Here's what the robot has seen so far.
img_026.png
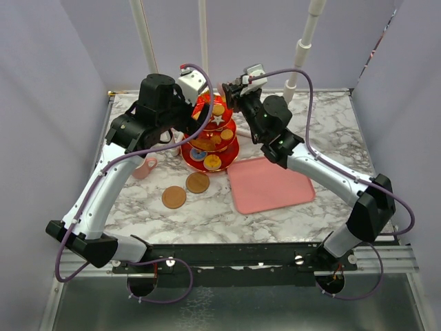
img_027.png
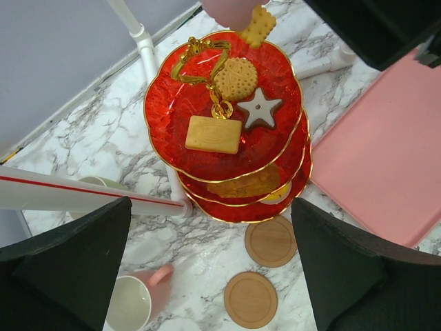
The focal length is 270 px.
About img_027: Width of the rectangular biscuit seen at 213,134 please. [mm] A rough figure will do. 35 mm
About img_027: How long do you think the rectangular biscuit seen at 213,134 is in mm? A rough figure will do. 55 mm
